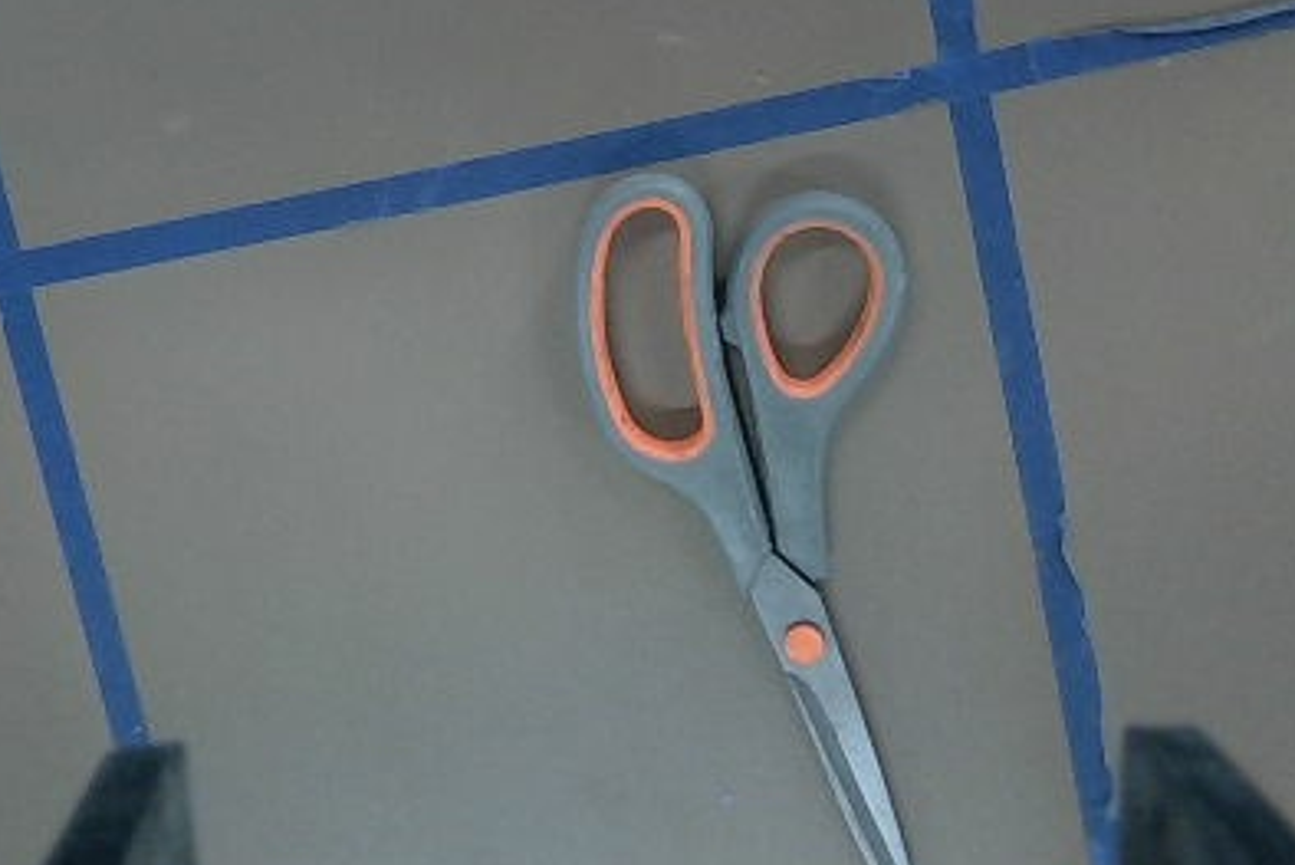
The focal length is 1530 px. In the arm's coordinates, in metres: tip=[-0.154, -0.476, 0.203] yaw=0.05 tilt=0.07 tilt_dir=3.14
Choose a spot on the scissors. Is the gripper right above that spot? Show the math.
Scissors: at (741, 458)
Where the gripper would land: (654, 373)
Offset right in the image ≈ 0.021 m
Offset up in the image ≈ -0.019 m
Image right, in the arm's axes = (cos(yaw), sin(yaw)) = (cos(0.05), sin(0.05)) = (0.999, 0.050)
Image up, in the arm's axes = (-sin(yaw), cos(yaw)) = (-0.050, 0.999)
Move = offset right × image right + offset up × image up = 0.021 × (0.999, 0.050) + (-0.019) × (-0.050, 0.999) = (0.022, -0.018) m
New position = tip + move = (-0.154, -0.476) + (0.022, -0.018) = (-0.132, -0.494) m
Length of the move = √(0.022² + (-0.018)²) = 0.028 m
Lined up (within 0.02 m)? 0.028 ≥ 0.02, so no
